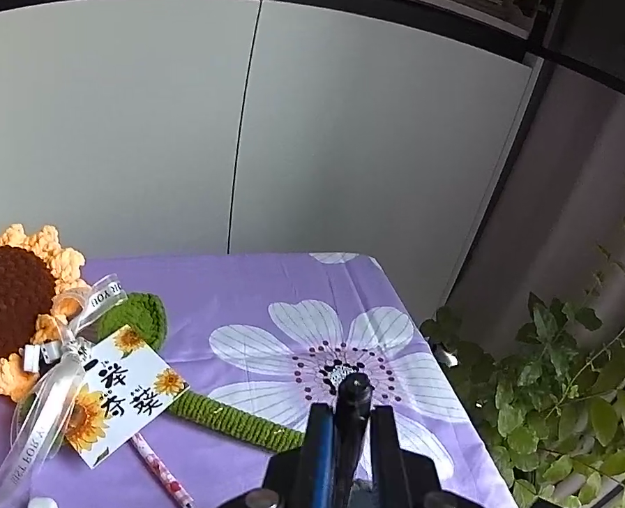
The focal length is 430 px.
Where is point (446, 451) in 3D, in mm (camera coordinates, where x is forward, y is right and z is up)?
(343, 120, -177)

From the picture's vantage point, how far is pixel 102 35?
0.500 metres

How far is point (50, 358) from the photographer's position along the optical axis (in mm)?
303

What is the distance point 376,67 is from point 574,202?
0.446 m

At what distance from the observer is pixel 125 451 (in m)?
0.293

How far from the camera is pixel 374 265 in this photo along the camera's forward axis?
0.571 meters

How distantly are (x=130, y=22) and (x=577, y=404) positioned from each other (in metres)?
0.897

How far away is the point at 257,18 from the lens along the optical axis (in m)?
0.559

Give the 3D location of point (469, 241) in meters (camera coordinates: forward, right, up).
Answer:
(0.935, 0.355, 0.035)

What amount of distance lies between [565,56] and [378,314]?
58.1 cm

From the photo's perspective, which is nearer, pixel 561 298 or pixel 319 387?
pixel 319 387

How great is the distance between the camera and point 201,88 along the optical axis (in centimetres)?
59.5

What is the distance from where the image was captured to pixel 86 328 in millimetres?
348

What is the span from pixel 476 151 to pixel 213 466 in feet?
2.418

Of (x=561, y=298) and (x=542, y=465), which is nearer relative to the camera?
(x=542, y=465)

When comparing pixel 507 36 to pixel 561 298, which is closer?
pixel 507 36

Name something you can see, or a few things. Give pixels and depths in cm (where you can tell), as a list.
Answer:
- plant (579, 399)
- black pen (354, 448): 11.3 cm
- pink pen (164, 476): 27.6 cm

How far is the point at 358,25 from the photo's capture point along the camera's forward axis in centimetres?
59.8
